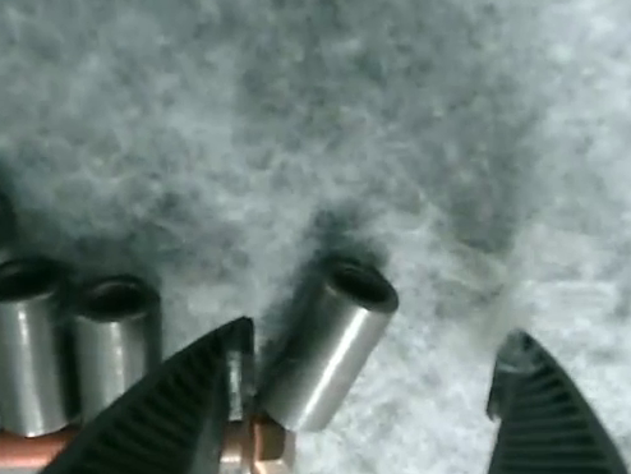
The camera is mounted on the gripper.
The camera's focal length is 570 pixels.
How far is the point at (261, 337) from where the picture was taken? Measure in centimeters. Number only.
12.8

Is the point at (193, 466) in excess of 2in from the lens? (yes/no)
yes

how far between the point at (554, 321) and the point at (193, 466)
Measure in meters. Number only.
0.082

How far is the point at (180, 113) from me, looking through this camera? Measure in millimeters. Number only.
106

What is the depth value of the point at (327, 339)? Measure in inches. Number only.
4.5

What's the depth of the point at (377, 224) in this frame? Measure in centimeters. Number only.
11.6

